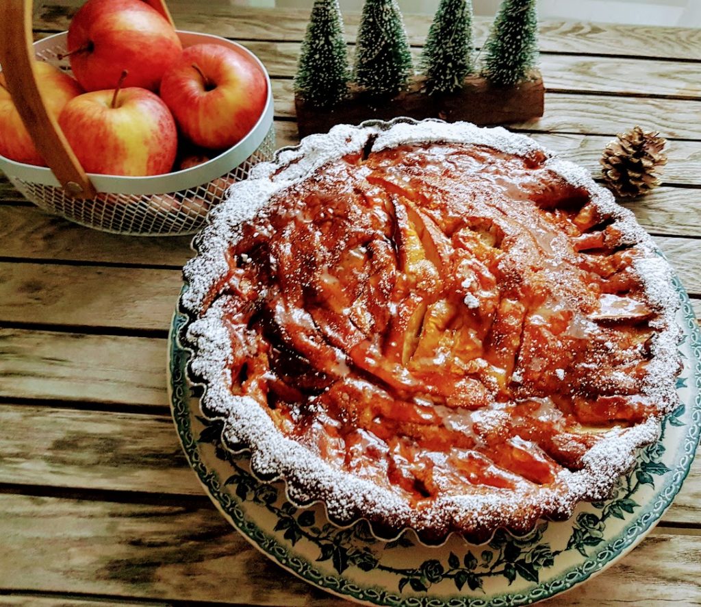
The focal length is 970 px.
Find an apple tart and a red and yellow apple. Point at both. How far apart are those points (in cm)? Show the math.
Apple tart: pixel (433, 327), depth ≈ 53.7 cm
Red and yellow apple: pixel (121, 132), depth ≈ 59.8 cm
Difference across the image ≈ 22.2 cm
Depth difference = 59.8 - 53.7 = 6.1 cm
Distance = √(difference across the image² + depth difference²) = √(22.2² + 6.1²) = 23.0 cm
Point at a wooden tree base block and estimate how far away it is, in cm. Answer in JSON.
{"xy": [427, 105], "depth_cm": 70.8}
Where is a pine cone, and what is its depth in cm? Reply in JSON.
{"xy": [634, 162], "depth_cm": 67.2}
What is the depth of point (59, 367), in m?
0.608
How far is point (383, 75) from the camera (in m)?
0.686
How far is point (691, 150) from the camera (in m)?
0.719
